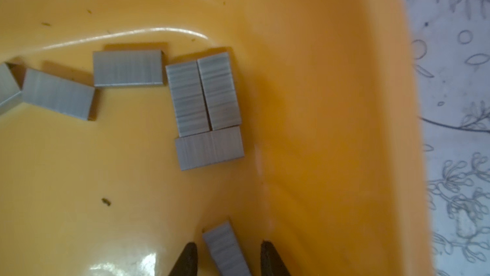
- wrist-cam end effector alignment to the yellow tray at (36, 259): left by 8.3 centimetres / down by 0.3 centimetres
